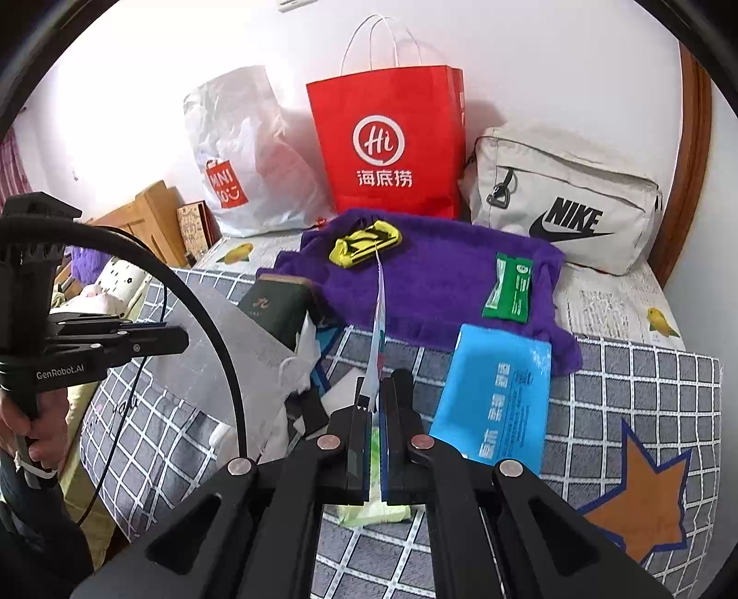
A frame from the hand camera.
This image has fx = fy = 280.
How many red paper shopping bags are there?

One

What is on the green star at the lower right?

The star is brown with a blue border, not green

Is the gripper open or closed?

Nearly closed, holding something thin

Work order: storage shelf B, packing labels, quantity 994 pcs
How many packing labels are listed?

994 pcs

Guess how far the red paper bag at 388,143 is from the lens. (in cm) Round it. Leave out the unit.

38

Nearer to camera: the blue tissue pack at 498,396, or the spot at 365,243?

blue tissue pack

